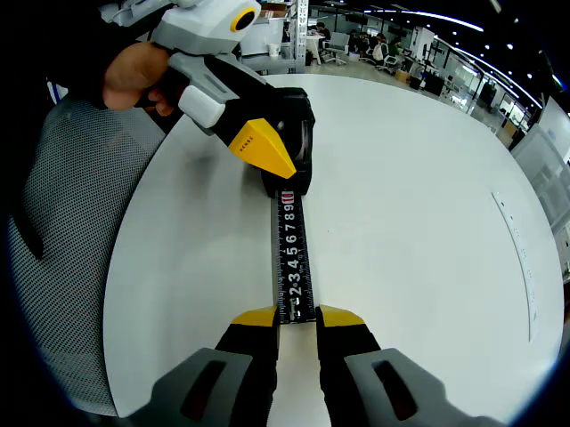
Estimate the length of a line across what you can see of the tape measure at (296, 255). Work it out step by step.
True span ≈ 2.3 cm
Endpoints: (276, 258), (308, 254)
Apparent span = √((308 − 276)² + (258 − 254)²) = 32 px
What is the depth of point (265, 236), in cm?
15.7
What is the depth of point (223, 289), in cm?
13.2
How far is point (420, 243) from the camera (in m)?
0.152
